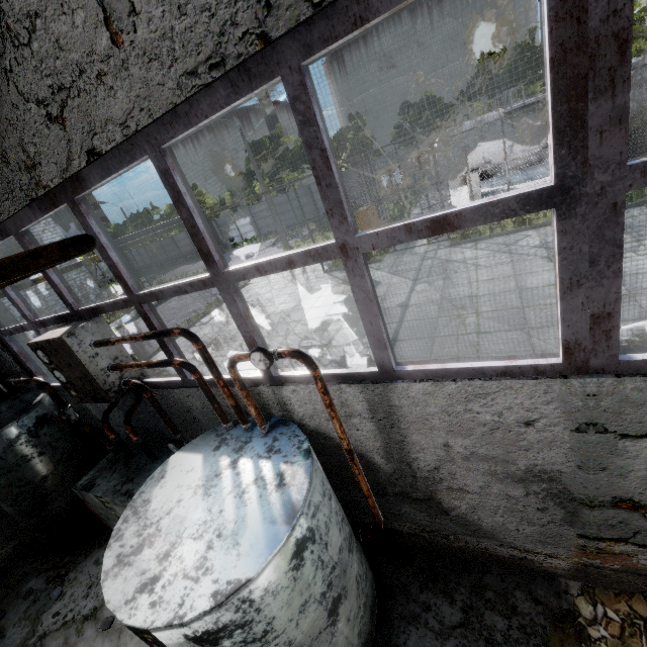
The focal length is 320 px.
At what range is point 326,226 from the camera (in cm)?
2733

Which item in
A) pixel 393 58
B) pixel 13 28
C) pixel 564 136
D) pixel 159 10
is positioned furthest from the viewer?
pixel 393 58

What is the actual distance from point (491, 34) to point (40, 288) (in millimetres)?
96763

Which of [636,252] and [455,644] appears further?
[636,252]

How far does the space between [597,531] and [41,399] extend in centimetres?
769

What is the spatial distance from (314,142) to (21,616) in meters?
7.98

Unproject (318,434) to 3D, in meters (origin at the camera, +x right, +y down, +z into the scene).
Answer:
(-0.05, 1.22, 3.57)

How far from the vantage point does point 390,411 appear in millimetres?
2996

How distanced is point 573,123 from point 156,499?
4.27m

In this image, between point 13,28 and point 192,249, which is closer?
point 13,28

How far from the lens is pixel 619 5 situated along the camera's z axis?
136 cm

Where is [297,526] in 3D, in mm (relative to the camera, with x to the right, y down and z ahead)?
(-200, 1573, 2510)

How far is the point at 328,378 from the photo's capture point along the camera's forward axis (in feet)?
10.3

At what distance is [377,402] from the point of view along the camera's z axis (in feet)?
9.84

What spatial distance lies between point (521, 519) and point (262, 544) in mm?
2453

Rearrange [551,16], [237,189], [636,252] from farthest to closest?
[237,189]
[636,252]
[551,16]

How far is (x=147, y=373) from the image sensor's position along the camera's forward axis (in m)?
12.7

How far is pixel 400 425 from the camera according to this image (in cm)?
304

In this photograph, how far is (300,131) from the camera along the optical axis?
2.07 m

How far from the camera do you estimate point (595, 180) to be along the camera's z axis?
1669 mm

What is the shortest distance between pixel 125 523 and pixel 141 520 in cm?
17

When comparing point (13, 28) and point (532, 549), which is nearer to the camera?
point (13, 28)

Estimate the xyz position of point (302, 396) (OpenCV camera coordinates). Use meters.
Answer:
(-0.21, 0.76, 3.35)
